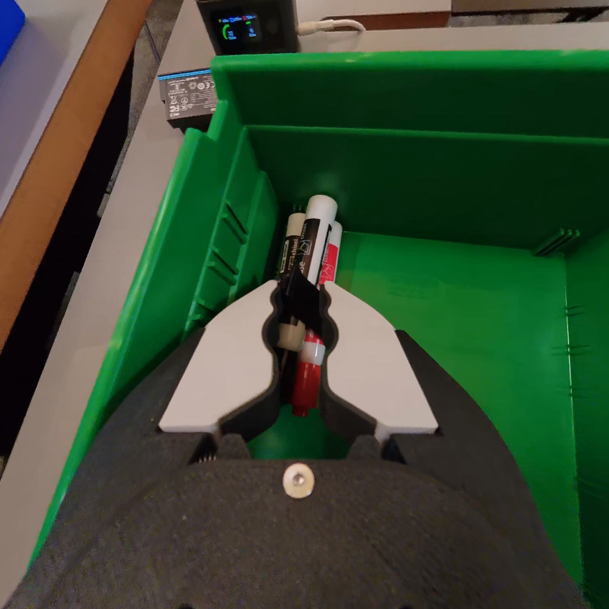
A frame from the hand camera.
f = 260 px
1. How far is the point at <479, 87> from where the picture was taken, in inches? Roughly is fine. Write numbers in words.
four inches
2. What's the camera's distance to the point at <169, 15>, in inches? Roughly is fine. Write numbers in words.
fifty-one inches
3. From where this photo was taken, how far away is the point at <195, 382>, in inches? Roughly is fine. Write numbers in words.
three inches
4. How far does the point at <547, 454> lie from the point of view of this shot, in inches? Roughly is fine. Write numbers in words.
six inches
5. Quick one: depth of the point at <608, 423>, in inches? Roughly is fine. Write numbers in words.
five inches
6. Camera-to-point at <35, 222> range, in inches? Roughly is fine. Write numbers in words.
eight inches
